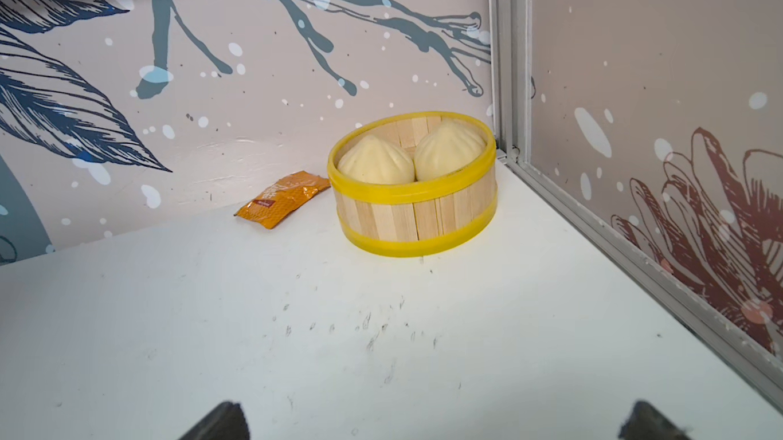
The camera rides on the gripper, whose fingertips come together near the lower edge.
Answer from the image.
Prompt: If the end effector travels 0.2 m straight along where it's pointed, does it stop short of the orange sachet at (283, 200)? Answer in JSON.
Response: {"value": true}

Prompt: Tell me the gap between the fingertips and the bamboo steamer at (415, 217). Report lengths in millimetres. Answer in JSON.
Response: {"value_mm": 235}

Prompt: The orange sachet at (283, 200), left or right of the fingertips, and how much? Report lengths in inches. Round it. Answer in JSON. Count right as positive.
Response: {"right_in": -6}

